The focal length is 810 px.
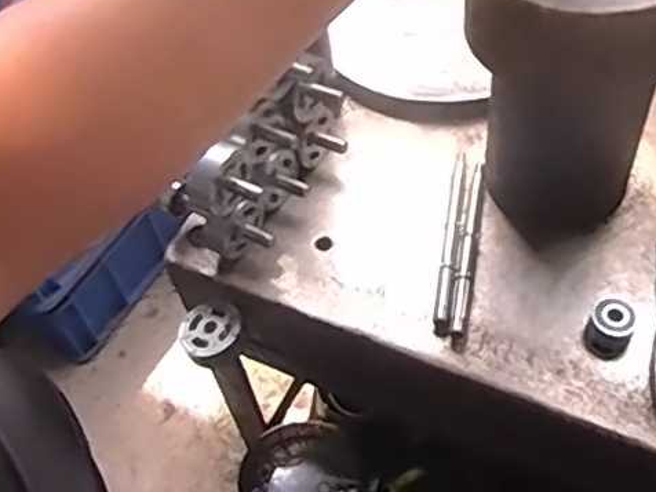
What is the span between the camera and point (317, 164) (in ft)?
2.24

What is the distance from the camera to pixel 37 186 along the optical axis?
0.993 feet

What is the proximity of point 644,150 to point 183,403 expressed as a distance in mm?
661

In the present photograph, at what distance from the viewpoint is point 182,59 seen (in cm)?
32.5

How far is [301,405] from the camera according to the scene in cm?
99.4

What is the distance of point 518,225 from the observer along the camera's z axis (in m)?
0.63

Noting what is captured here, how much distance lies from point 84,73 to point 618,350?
1.356 ft

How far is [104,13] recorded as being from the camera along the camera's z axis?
0.31m

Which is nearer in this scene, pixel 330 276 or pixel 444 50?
pixel 330 276

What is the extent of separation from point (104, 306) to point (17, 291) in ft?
2.71

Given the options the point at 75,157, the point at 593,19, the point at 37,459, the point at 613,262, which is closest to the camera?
the point at 75,157

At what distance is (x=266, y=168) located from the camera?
62.9cm

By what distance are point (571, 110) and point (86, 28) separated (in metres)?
0.33

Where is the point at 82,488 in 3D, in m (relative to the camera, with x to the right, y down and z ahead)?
(-0.175, 0.173, 0.581)

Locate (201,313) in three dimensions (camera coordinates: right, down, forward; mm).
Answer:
(-101, 54, 649)

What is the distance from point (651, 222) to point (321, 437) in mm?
432

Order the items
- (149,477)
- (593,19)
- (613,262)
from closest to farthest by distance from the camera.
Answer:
1. (593,19)
2. (613,262)
3. (149,477)

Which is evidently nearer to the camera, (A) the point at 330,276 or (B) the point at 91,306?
(A) the point at 330,276

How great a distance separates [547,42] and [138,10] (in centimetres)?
26.1

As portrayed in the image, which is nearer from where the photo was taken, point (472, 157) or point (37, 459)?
point (37, 459)

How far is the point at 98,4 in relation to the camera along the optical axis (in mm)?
308

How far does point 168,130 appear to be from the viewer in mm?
334

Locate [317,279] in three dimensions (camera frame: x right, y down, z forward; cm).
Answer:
(-0.8, 2.6, 62.5)
